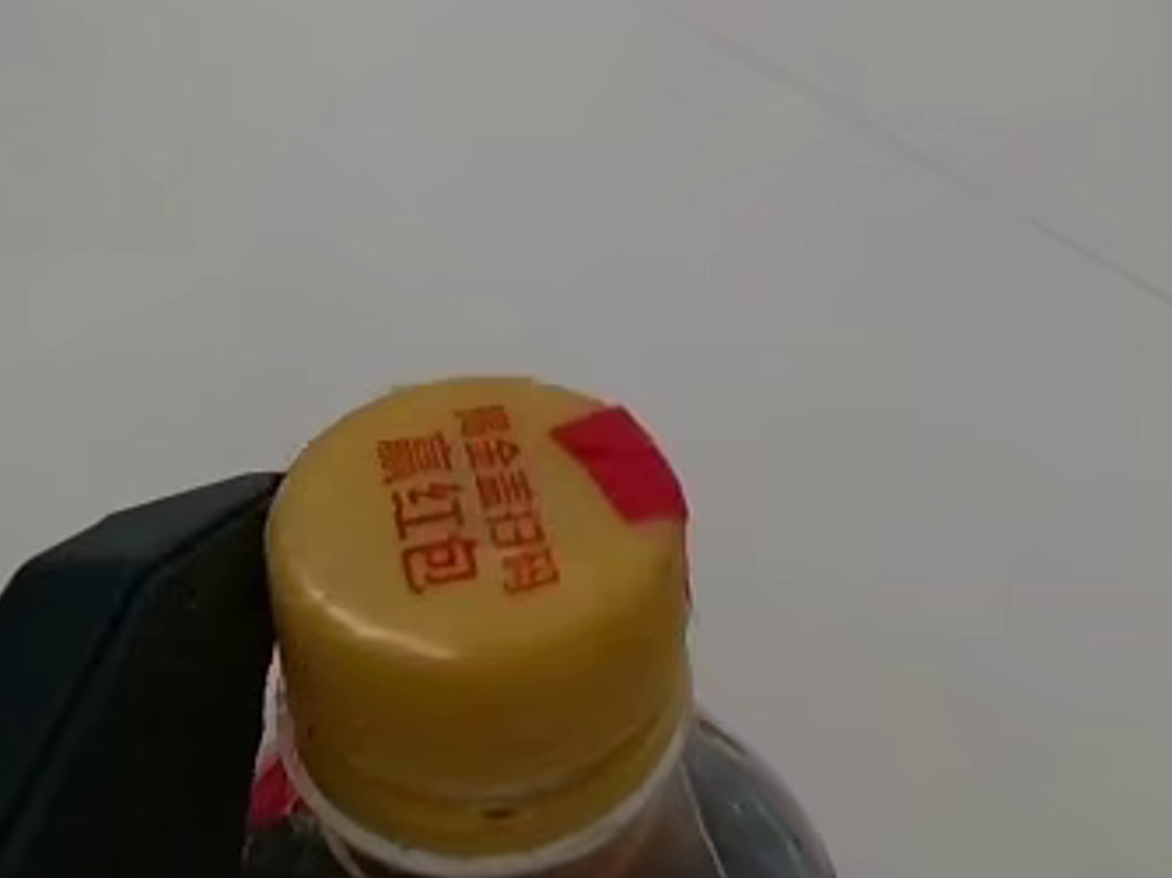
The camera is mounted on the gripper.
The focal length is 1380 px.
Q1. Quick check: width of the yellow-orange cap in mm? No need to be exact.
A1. I'd put it at 26 millimeters.

